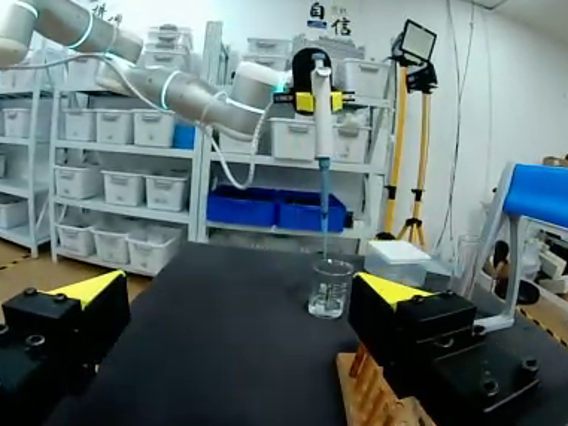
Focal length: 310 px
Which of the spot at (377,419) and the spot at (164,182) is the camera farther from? the spot at (164,182)
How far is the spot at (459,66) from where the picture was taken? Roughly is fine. 2.3m
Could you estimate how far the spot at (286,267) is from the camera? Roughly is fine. 0.7m
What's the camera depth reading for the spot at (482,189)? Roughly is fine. 2.5m
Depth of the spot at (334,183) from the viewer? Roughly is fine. 2.5m
